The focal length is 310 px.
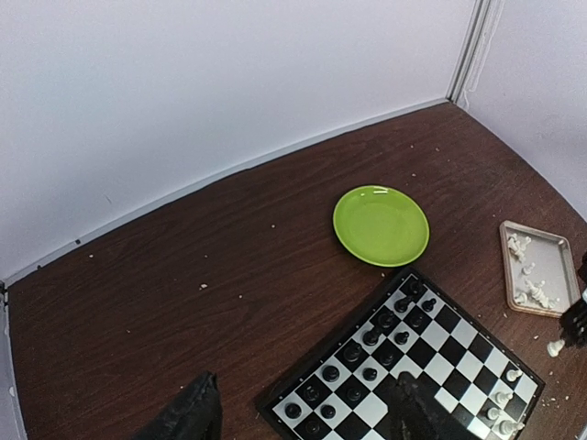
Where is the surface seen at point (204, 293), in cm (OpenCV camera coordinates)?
(-13.1, 8.8, 40.0)

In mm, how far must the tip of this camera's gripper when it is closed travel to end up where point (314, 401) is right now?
261

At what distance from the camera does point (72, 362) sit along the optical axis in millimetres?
324

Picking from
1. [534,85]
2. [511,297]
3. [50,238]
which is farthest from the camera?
[534,85]

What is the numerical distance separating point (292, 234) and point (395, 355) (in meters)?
0.228

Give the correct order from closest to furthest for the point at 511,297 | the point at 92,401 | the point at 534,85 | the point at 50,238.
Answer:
1. the point at 92,401
2. the point at 511,297
3. the point at 50,238
4. the point at 534,85

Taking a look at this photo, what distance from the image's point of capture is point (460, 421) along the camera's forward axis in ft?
0.950

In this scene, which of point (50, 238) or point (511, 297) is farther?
point (50, 238)

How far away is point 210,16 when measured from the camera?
13.39 inches

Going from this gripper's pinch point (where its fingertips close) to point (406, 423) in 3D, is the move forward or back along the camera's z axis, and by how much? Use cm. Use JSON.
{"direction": "back", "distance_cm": 1.7}

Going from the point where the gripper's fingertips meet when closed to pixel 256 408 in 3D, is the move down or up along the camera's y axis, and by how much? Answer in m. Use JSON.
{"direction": "down", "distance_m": 0.155}

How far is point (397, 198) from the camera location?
489 mm

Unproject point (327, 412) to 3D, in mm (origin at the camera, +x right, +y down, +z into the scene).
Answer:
(29, 204, 302)

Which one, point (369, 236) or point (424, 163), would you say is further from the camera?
point (424, 163)

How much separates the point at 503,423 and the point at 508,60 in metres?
0.768

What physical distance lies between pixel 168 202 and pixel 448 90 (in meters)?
0.768

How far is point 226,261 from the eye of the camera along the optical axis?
430 millimetres

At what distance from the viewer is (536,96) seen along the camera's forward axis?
54.9 cm

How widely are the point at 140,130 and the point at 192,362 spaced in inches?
13.30

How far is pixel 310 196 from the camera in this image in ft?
1.656

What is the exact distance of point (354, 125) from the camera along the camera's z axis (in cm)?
63.2

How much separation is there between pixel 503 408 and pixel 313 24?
625mm

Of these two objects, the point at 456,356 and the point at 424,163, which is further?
the point at 424,163

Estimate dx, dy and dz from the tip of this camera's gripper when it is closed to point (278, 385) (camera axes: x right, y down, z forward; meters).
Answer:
(-0.028, 0.128, 0.234)

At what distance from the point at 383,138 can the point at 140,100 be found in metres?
0.461

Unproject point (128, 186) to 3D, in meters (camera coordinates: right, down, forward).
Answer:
(-0.289, -0.071, 0.459)

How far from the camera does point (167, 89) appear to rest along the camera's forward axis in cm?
38.6
